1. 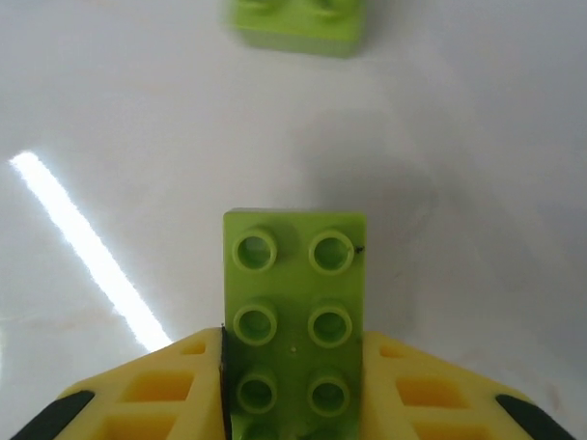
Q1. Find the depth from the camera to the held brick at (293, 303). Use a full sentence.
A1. Looking through the camera, the held brick at (293, 303) is about 3.3 in away.

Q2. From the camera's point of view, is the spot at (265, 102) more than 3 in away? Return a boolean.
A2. true

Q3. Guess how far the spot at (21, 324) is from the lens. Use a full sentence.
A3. The z-distance from the camera to the spot at (21, 324) is 5.2 in.

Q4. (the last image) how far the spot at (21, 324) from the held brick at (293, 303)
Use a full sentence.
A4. The Euclidean distance from the spot at (21, 324) to the held brick at (293, 303) measures 4.3 in.

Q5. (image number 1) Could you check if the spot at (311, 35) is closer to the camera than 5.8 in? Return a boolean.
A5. true

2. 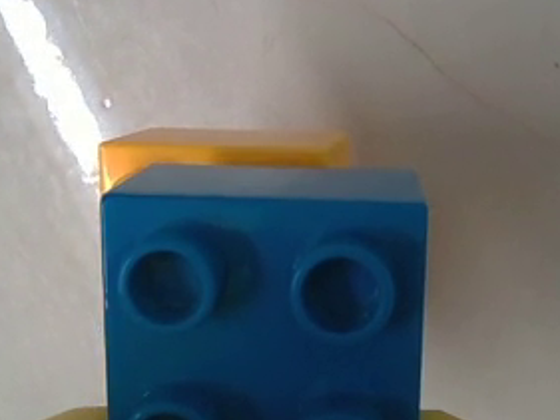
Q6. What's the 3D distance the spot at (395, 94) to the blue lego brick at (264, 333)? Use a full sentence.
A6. The segment joining the spot at (395, 94) and the blue lego brick at (264, 333) has a length of 3.4 in.

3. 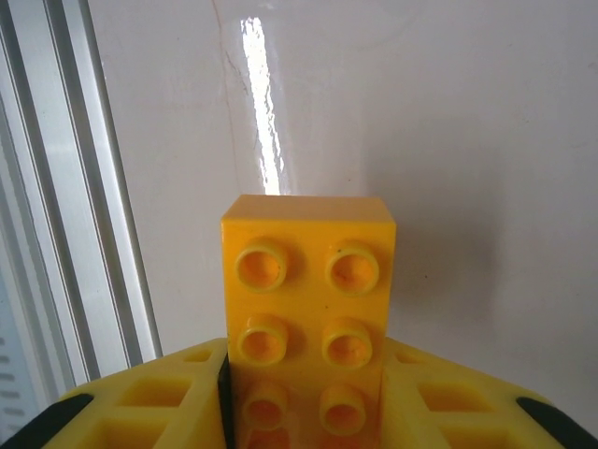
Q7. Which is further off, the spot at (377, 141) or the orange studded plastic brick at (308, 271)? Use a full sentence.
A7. Of the spot at (377, 141) and the orange studded plastic brick at (308, 271), the one sitting further away is the spot at (377, 141).

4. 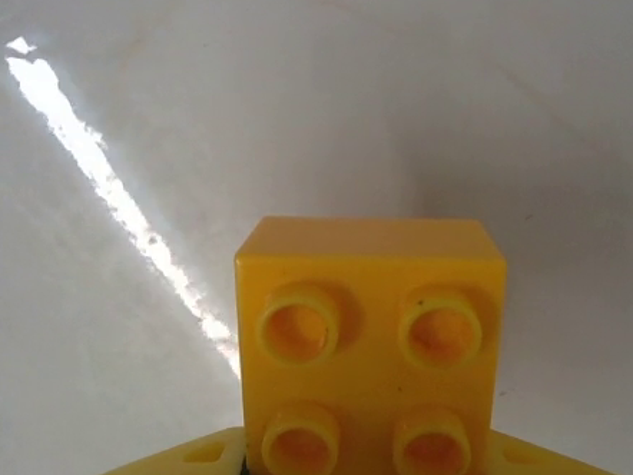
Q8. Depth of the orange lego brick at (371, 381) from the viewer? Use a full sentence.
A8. From where the picture was taken, the orange lego brick at (371, 381) is about 2.7 in away.

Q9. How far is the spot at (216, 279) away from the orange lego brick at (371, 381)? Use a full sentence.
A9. The 3D distance between the spot at (216, 279) and the orange lego brick at (371, 381) comes to 2.5 in.

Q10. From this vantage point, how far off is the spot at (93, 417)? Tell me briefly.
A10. The spot at (93, 417) sits 5.5 in from the camera.

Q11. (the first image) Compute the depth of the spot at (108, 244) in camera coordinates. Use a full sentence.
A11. The spot at (108, 244) has a depth from the camera of 4.8 in.

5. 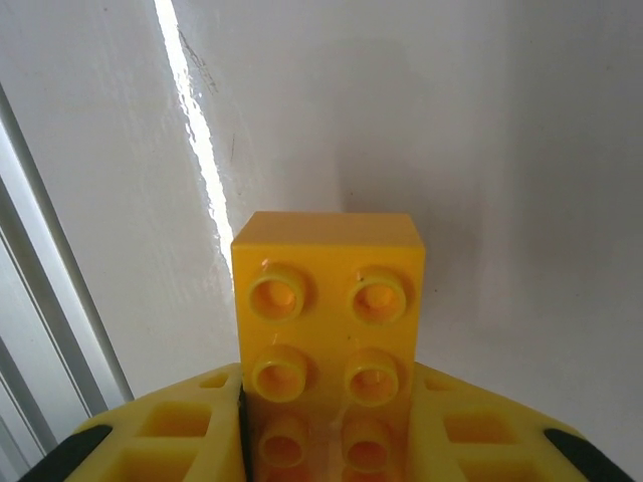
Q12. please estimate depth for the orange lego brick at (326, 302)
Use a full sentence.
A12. The camera's distance to the orange lego brick at (326, 302) comes out to 2.7 in.

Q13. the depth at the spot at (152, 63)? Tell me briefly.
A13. The spot at (152, 63) sits 4.1 in from the camera.

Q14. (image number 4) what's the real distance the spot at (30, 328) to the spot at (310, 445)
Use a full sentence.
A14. Going straight from the spot at (30, 328) to the spot at (310, 445) covers 3.6 in.

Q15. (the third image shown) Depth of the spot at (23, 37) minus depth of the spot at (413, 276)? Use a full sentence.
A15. Measured from the camera, the spot at (23, 37) sits behind the spot at (413, 276) by 1.4 in.

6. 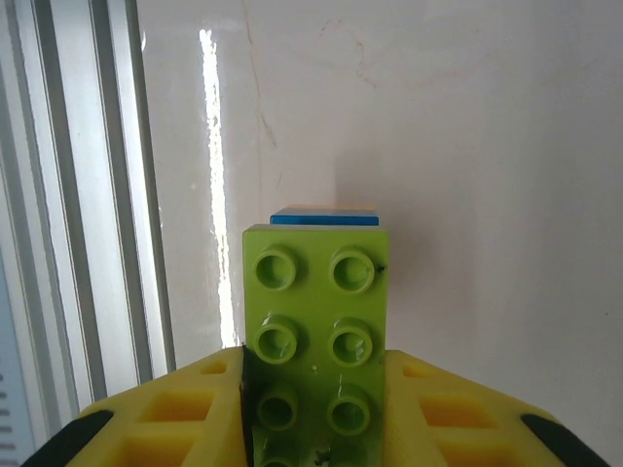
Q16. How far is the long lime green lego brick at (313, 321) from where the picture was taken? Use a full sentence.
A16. The range from the camera to the long lime green lego brick at (313, 321) is 3.3 in.

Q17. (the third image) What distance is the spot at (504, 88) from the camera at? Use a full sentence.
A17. The picture puts the spot at (504, 88) at a depth of 4.2 in.

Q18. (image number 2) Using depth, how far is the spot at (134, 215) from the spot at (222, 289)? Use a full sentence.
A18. The segment joining the spot at (134, 215) and the spot at (222, 289) has a length of 0.4 in.

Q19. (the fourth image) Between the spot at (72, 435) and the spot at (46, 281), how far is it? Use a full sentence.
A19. The estimated distance from the spot at (72, 435) to the spot at (46, 281) is 1.6 in.

